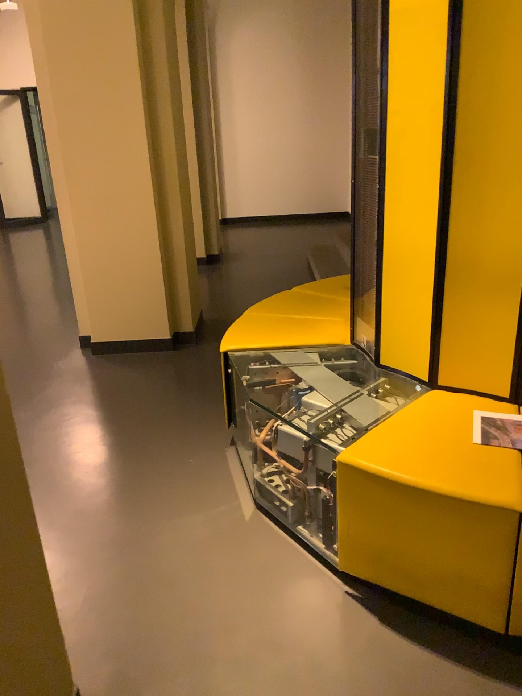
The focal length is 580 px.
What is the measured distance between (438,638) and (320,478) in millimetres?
573

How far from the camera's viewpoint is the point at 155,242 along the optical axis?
146 inches

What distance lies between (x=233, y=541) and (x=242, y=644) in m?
0.46

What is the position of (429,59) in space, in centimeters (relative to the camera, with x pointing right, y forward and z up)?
(53, 180, 87)

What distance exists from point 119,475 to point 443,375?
144 centimetres

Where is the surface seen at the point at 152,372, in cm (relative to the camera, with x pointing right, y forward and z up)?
(-68, 363, -20)

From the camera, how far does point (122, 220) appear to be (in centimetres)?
368

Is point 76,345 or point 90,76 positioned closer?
point 90,76

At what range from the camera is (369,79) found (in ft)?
7.00

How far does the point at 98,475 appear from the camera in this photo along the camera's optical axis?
2.56 metres

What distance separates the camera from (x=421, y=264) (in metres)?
2.01

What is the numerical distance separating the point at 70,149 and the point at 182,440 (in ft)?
6.63

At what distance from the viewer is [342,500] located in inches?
69.3

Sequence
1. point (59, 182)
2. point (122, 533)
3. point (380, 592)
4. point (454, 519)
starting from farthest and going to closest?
point (59, 182) → point (122, 533) → point (380, 592) → point (454, 519)

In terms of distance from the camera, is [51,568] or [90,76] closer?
[51,568]

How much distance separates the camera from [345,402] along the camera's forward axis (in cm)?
210

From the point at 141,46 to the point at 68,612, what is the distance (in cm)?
298

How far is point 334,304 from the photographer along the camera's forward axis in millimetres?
3043

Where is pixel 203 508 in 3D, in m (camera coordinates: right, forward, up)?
(-0.22, 2.31, -0.67)

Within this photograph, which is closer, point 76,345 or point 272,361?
point 272,361

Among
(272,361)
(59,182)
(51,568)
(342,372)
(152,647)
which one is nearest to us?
(152,647)

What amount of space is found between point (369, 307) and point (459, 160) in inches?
30.5

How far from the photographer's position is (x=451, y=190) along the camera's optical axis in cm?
188
